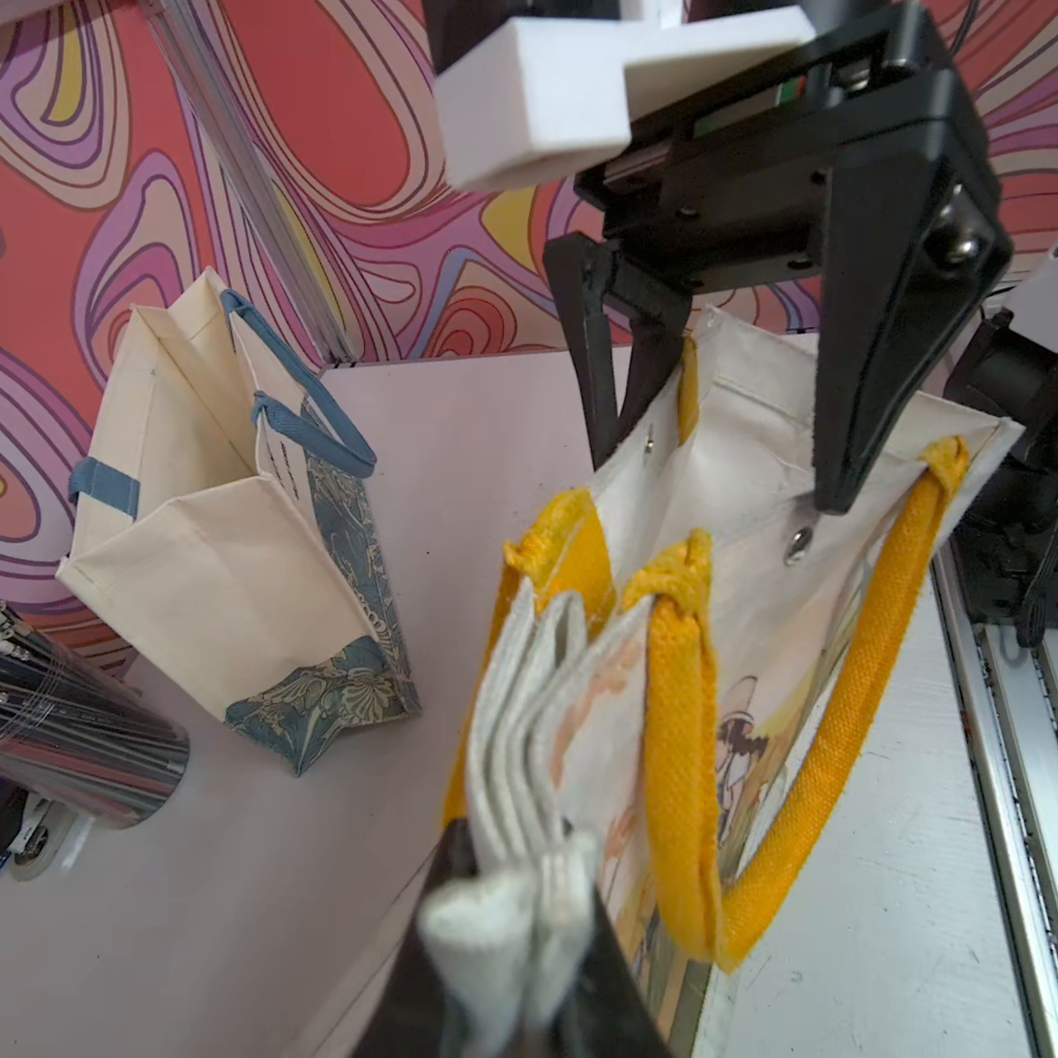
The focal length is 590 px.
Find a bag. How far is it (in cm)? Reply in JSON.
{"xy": [226, 553], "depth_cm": 34.2}
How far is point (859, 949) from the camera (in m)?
0.32
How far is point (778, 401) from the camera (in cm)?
19.7
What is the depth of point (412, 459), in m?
0.69
